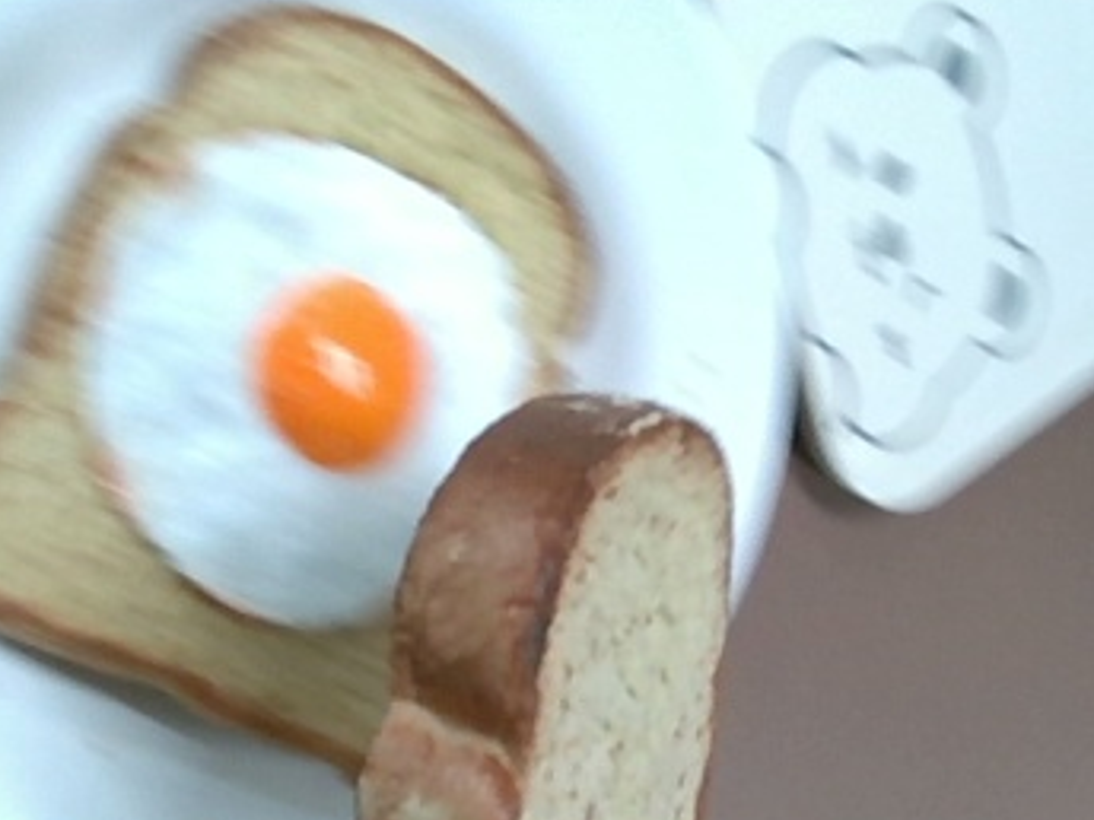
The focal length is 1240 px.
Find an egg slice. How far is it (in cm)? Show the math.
Location: (303, 338)
Opposite edges: (165, 554), (406, 176)
Apparent span = sqrt((406 - 165)^2 + (554 - 176)^2) = 448 px
True span: about 8.9 cm
Depth = focal length * true span / apparent span = 1240 * 8.9 / 448 = 24.6 cm
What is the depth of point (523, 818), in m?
0.138
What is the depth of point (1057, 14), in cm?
37.5
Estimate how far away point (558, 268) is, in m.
0.273
